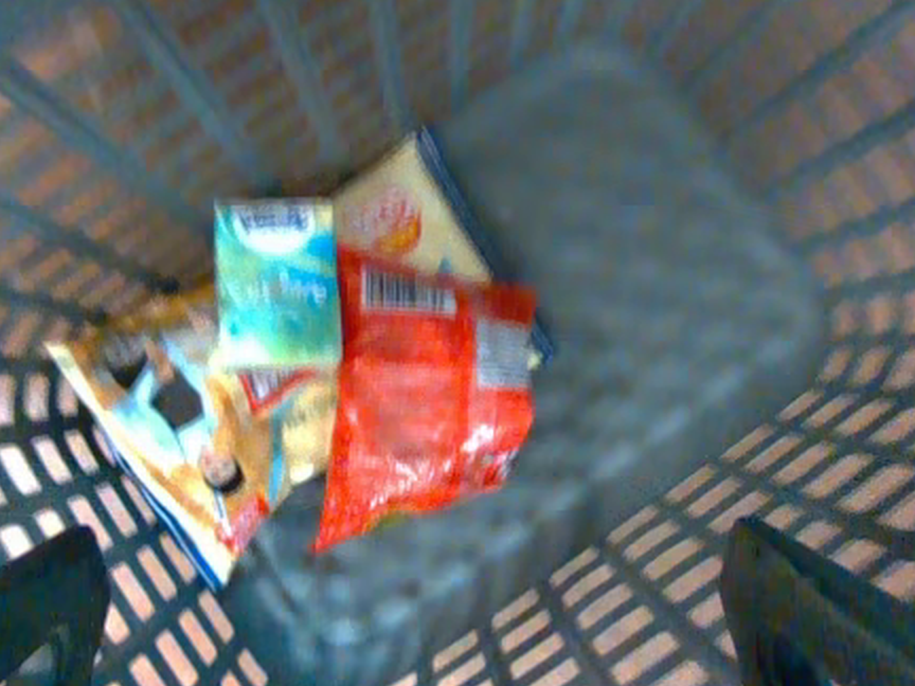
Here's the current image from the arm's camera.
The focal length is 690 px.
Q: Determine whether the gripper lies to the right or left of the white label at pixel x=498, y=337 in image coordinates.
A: left
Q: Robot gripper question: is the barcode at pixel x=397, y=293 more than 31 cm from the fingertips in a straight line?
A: no
